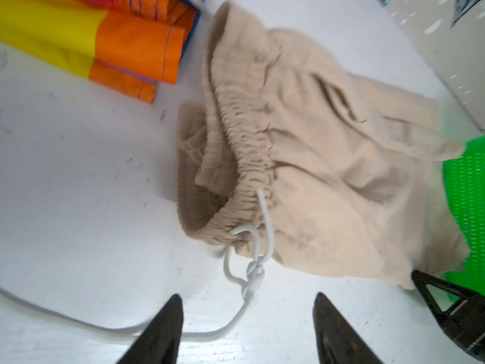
How far does the hand have to reach forward to get level with the drawstring located at (123,336)? Give it in m. Answer in JSON.
=> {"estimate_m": 0.029}
how much do we translate the arm in the plane normal to the approach direction to target the drawstring located at (123,336)
Give it in m. Answer in JSON. Positive means right and up.
=> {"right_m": -0.088, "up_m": -0.074}
